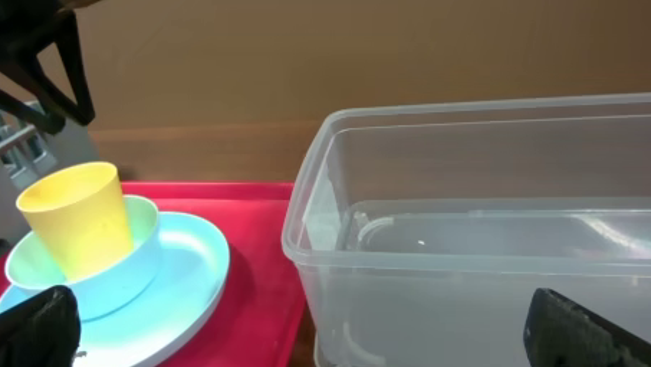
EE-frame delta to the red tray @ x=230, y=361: Left: 4.7 centimeters, down: 18.6 centimeters and forward: 14.2 centimeters.
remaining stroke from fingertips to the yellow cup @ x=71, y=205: 20.9 centimeters.
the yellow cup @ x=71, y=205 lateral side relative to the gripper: Left.
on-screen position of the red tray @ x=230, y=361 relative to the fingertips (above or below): Below.
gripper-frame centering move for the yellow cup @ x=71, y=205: Left: 16.6 centimeters and down: 11.0 centimeters.
